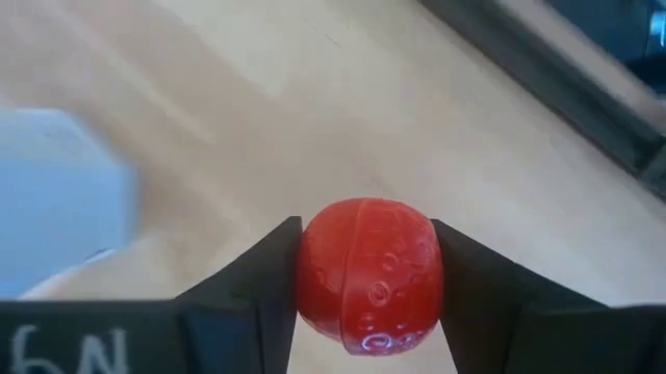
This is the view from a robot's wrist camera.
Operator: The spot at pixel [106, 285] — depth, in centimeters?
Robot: In this image, the depth of the spot at pixel [106, 285] is roughly 27.3cm.
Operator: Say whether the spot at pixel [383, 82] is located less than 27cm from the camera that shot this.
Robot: Yes.
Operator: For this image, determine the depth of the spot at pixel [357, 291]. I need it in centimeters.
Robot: Seen from the camera, the spot at pixel [357, 291] lies at a depth of 7.9cm.
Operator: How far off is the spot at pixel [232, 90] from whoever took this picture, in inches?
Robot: The spot at pixel [232, 90] sits 8.0in from the camera.
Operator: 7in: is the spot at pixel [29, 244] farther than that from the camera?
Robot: Yes.
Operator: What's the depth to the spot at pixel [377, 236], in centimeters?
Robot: In this image, the depth of the spot at pixel [377, 236] is roughly 8.5cm.
